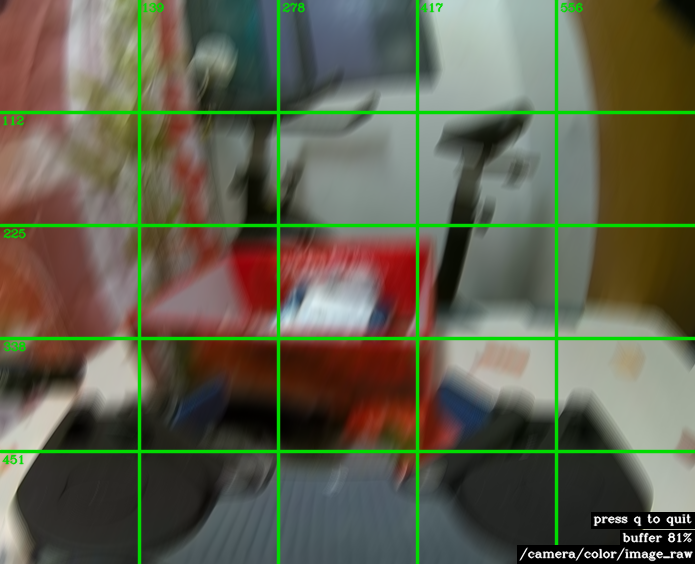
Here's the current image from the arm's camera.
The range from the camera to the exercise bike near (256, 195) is 88.2 cm.
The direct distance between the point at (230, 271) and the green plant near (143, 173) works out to 35.3 cm.
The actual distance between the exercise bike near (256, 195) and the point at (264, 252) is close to 50.2 cm.
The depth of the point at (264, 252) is 45.7 cm.
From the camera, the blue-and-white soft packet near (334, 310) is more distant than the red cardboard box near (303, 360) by 16.5 cm.
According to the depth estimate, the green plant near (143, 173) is 57.1 cm from the camera.
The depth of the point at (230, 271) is 47.9 cm.
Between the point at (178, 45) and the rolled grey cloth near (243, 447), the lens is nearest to the rolled grey cloth near (243, 447).
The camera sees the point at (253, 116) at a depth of 58.3 cm.
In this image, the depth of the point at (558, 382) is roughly 29.2 cm.
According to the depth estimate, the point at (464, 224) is 74.6 cm from the camera.
